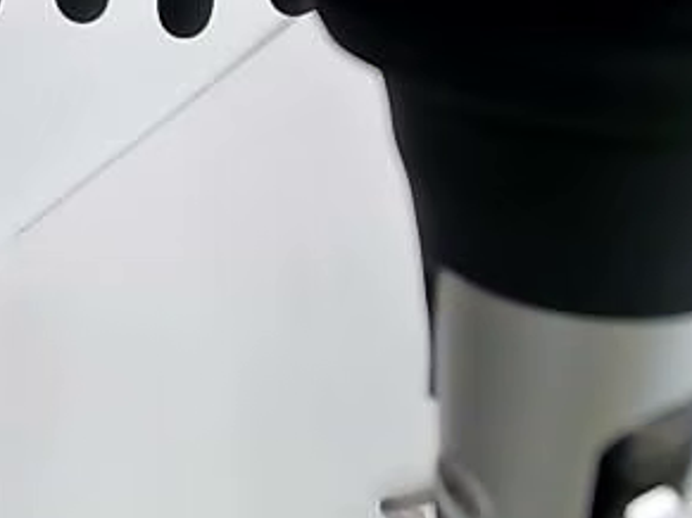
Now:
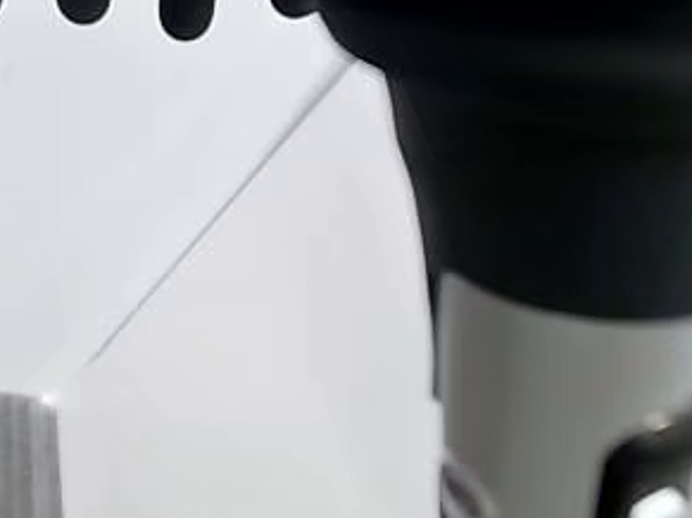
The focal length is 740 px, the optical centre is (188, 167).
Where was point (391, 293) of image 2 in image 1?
[330, 207]
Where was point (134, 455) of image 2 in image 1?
[41, 324]
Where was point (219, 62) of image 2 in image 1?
out of view
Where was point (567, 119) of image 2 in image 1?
on the gripper
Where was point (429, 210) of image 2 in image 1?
on the gripper
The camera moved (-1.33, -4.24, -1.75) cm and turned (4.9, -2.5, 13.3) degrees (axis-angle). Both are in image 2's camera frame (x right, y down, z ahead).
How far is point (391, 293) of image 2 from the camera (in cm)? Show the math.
In image 1: (330, 207)
Lens distortion: small
Without the rotation = (330, 207) rotated by (-4.9, 2.5, -13.3) degrees = (377, 233)
Shift in y = 233 - 293 = -60 px
Pixels from centre = 233 - 167 = 66 px
Depth = (focal length × move down - pixels from centre × move ahead) / shift = (740 × (-4.24) - 66 × (-1.75)) / (-60) = (-3137.6 - (-115.5)) / (-60) = -3022.1 / (-60) = 50.4 cm
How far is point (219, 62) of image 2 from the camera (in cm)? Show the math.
In image 1: out of view, so can't triangulate
Depth by eye ≈ 61.5 cm
